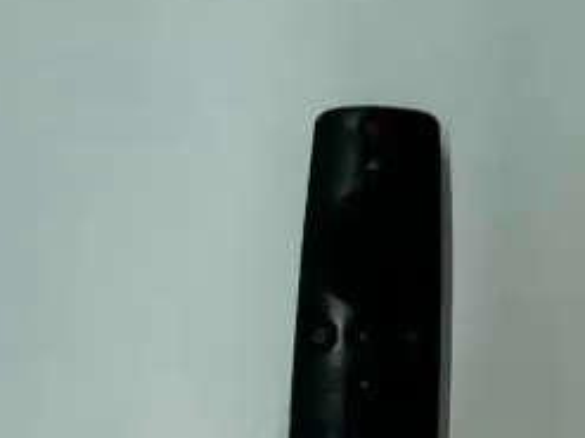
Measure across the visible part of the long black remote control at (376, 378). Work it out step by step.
True span ≈ 3.4 cm
Opposite edges: (293, 371), (440, 385)
Span in pixels = √((440 - 293)² + (385 - 371)²) = 148 px
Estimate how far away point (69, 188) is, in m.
0.156
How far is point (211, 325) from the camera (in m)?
0.140
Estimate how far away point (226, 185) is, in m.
0.154
